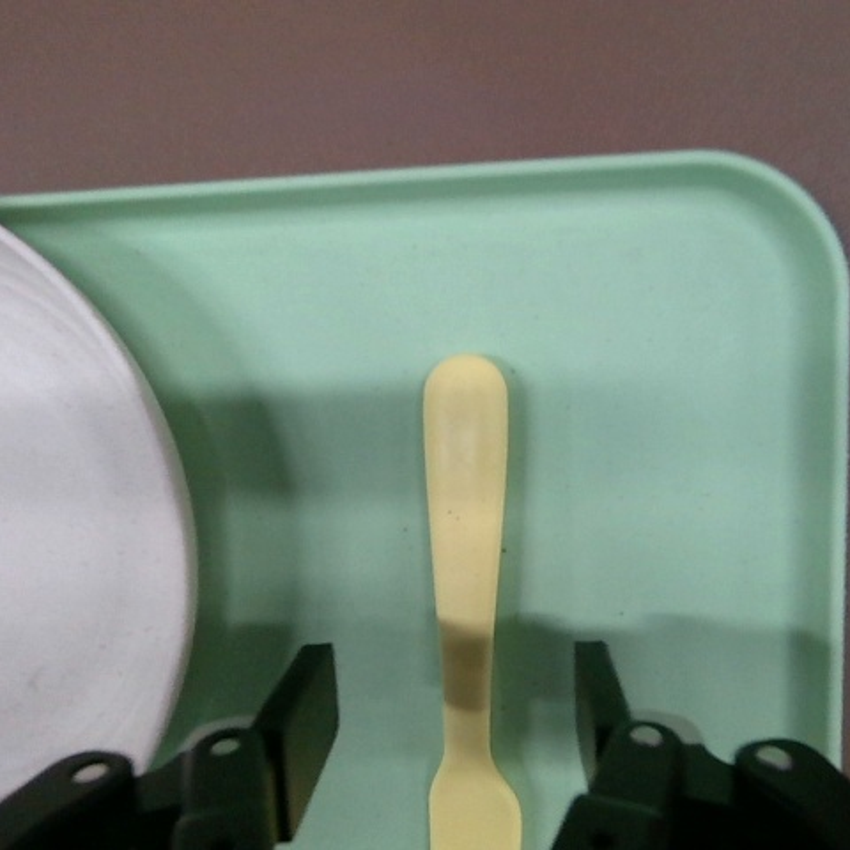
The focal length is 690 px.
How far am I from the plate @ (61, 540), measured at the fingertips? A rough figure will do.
Roughly 5 inches

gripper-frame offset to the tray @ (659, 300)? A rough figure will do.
Right by 2 inches, up by 4 inches, forward by 1 inch

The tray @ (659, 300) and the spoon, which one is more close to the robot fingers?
The spoon

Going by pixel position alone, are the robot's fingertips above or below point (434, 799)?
Above

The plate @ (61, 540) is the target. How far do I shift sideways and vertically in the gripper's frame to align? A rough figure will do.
Left by 4 inches, up by 1 inch

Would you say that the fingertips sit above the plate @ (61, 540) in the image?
No

